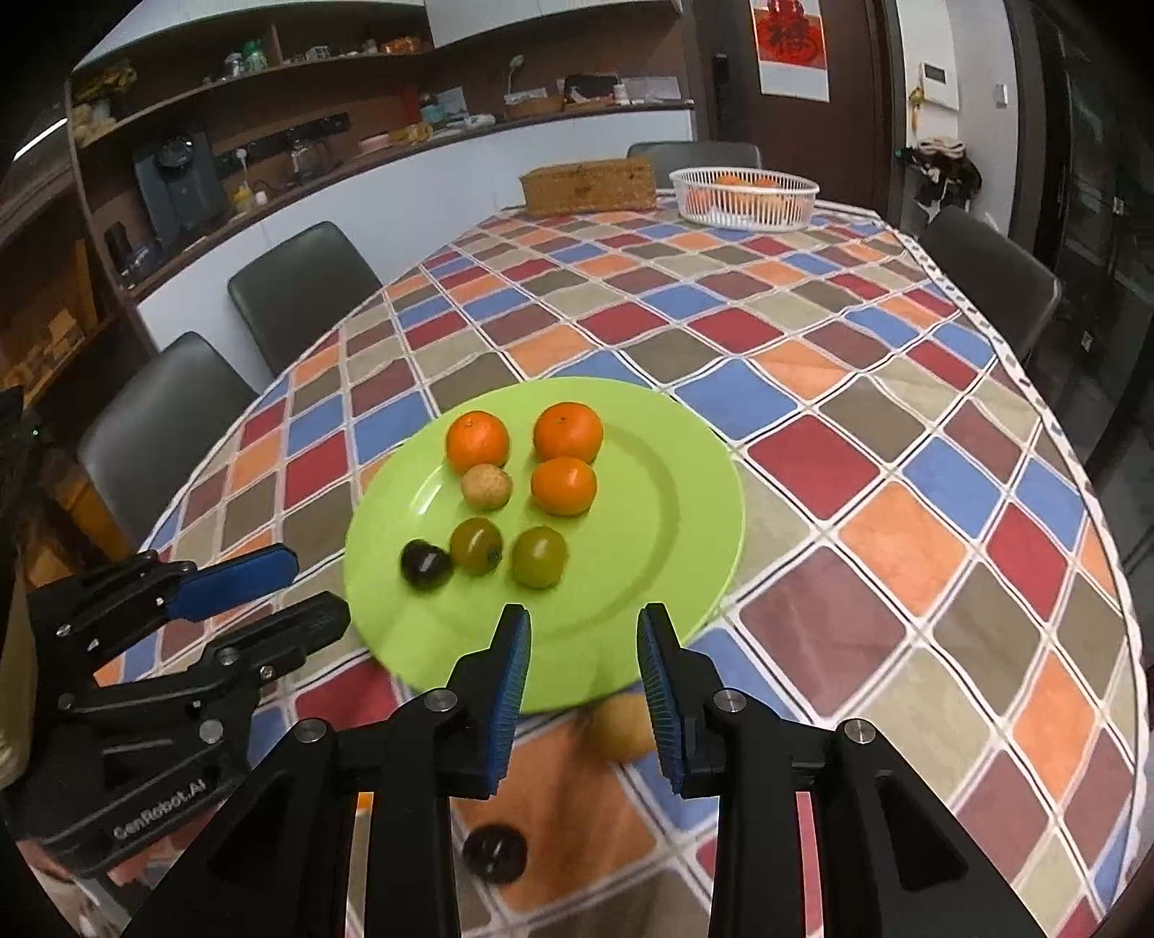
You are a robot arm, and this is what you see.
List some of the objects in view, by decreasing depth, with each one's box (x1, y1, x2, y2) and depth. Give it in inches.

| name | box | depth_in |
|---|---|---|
| dark gray chair | [627, 141, 762, 188] | 33.7 |
| dark gray chair | [228, 222, 382, 375] | 30.4 |
| brown wicker basket | [520, 158, 656, 217] | 25.8 |
| white plastic basket | [669, 167, 819, 232] | 20.7 |
| tan round fruit | [461, 464, 512, 511] | 9.1 |
| green plate | [343, 377, 744, 712] | 8.6 |
| dark purple fruit | [400, 540, 454, 590] | 7.9 |
| tan round fruit | [586, 693, 656, 763] | 5.7 |
| dark purple fruit | [462, 825, 528, 885] | 4.5 |

